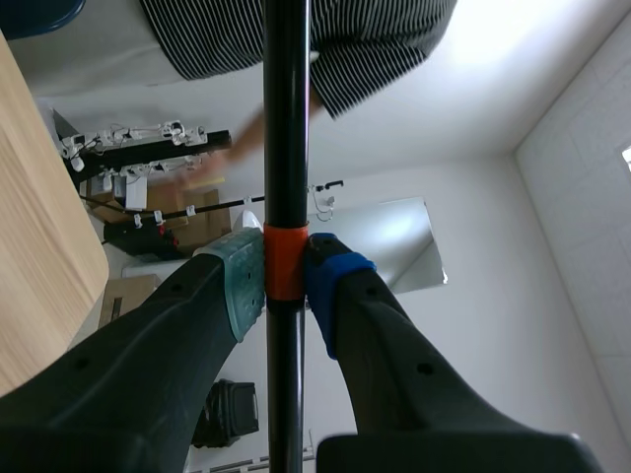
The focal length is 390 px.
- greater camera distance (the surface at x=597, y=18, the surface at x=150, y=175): the surface at x=150, y=175
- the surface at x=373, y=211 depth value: 2.56 m
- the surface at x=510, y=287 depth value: 2.34 m
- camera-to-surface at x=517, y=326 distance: 2.27 m
